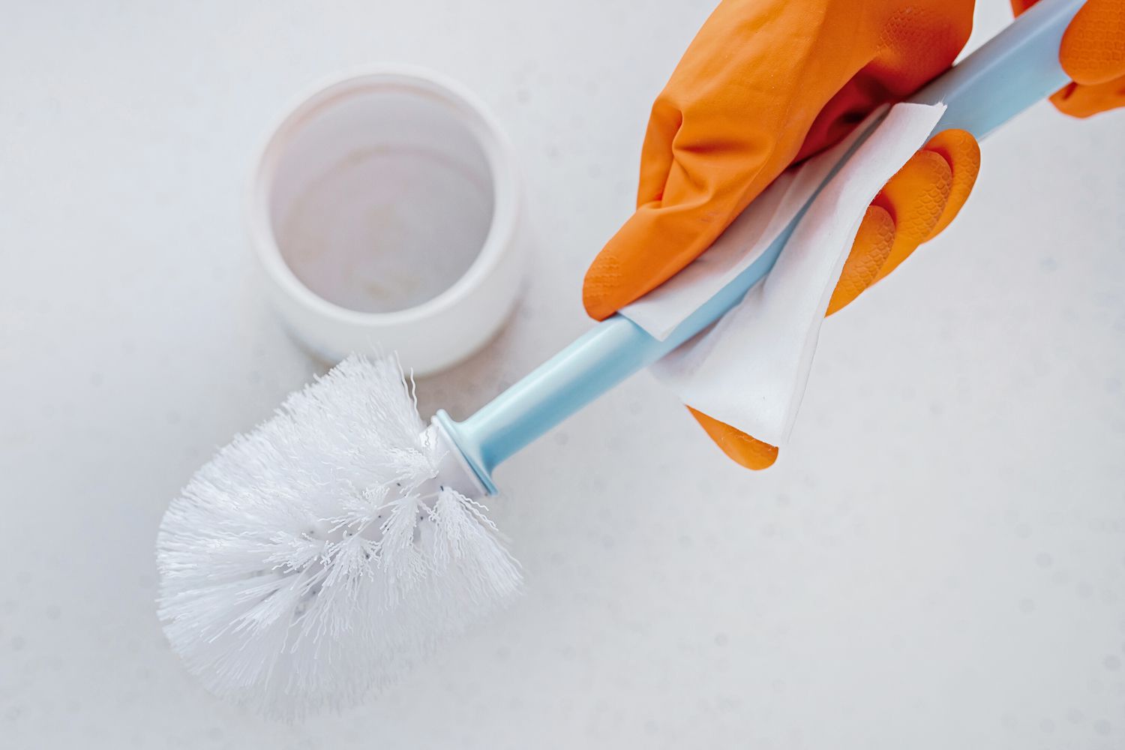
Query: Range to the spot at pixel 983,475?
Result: Around 0.54 m.
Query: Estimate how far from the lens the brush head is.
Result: Around 0.42 m.
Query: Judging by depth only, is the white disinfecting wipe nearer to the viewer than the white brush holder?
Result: Yes.
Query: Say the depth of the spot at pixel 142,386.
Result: Around 0.54 m.
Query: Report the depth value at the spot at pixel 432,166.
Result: Around 0.51 m.
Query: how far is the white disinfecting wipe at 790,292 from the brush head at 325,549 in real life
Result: Around 0.16 m.
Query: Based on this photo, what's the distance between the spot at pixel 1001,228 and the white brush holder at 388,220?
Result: Around 0.23 m.
